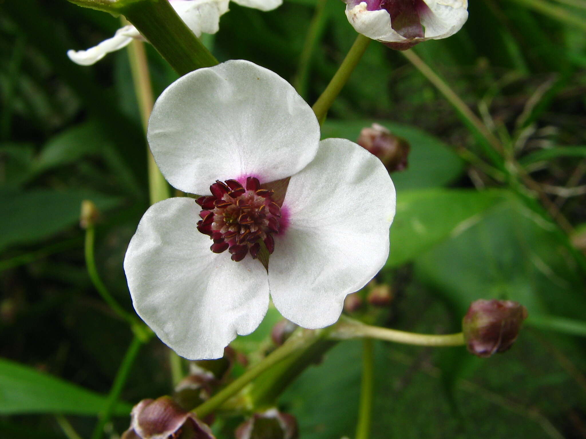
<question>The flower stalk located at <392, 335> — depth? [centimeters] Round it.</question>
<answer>Looks like 7 cm.</answer>
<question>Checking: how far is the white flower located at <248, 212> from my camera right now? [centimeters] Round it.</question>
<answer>7 cm.</answer>
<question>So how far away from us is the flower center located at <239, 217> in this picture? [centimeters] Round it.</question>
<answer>Roughly 7 cm from the viewpoint.</answer>
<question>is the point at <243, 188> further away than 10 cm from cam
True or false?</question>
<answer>false</answer>
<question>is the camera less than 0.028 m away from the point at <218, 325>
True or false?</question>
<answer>false</answer>
